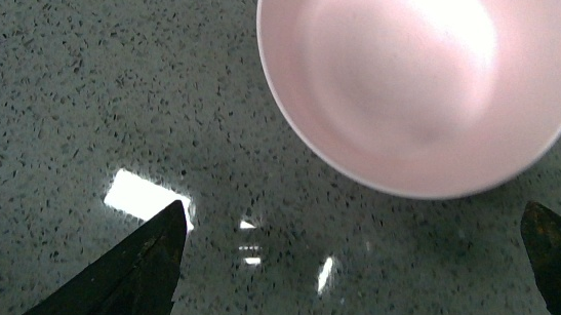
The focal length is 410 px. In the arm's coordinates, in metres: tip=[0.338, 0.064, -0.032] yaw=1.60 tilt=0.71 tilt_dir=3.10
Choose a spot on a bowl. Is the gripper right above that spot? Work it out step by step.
Bowl: pixel (423, 23)
Spot straight below the gripper: (318, 204)
Offset right in the image: about 0.046 m
Offset up in the image: about 0.082 m
Image right, in the arm's axes = (cos(yaw), sin(yaw)) = (cos(1.60), sin(1.60)) = (-0.029, 1.000)
Image up, in the arm's axes = (-sin(yaw), cos(yaw)) = (-1.000, -0.029)
Move = offset right * image right + offset up * image up = 0.046 * (-0.029, 1.000) + 0.082 * (-1.000, -0.029) = (-0.083, 0.044) m
Target = tip + move = (0.338, 0.064) + (-0.083, 0.044) = (0.255, 0.108) m
Distance to move = sqrt((-0.083)^2 + 0.044^2) = 0.094 m
Lined up (within 0.02 m)? 0.094 >= 0.02, so no
